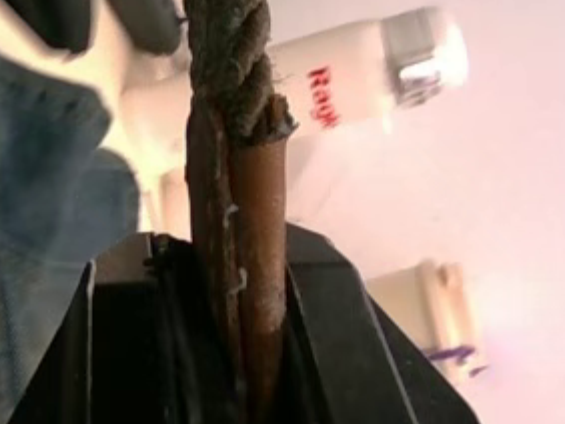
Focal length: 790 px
Kindly provide the distance between the spot at pixel x=137, y=69 and the spot at pixel x=147, y=77. Answer in a sentence. -> Measured in 3D, the distance from the spot at pixel x=137, y=69 to the spot at pixel x=147, y=77 is 1.1 centimeters.
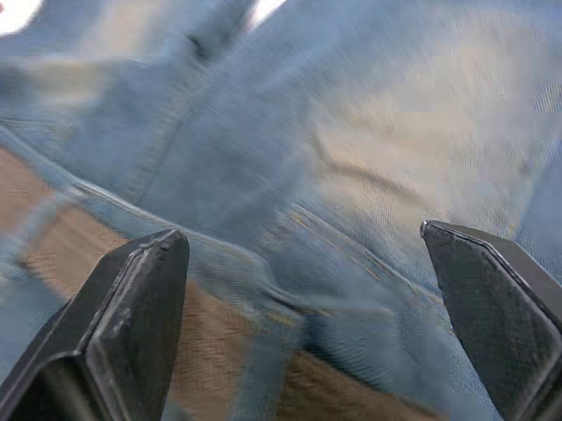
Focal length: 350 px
Kindly provide the distance between the spot at pixel x=157, y=179 and the spot at pixel x=457, y=120. Answer in a sentence. -> Measured in 3D, the distance from the spot at pixel x=157, y=179 to the spot at pixel x=457, y=120 is 16.2 centimeters.
